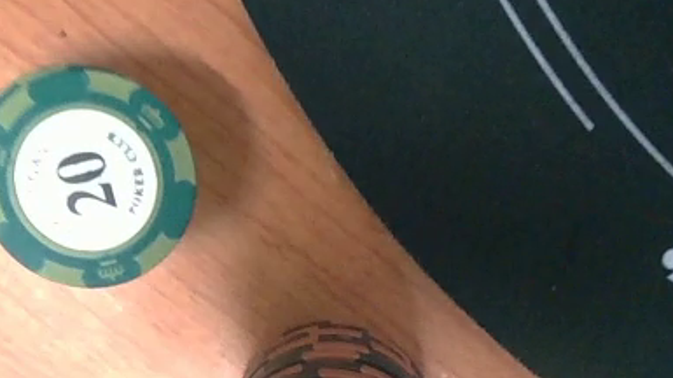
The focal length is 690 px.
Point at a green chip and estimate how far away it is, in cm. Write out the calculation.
Location: (81, 158)
Edges: (2, 94), (164, 256)
Span in the image = sqrt((164 - 2)^2 + (256 - 94)^2) = 229 px
True span ≈ 4.1 cm
Distance from the camera = focal length * true span / span in the image = 690 * 4.1 / 229 = 12.4 cm
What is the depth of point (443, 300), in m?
0.150
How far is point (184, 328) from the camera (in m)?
0.150
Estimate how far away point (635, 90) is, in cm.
14.1
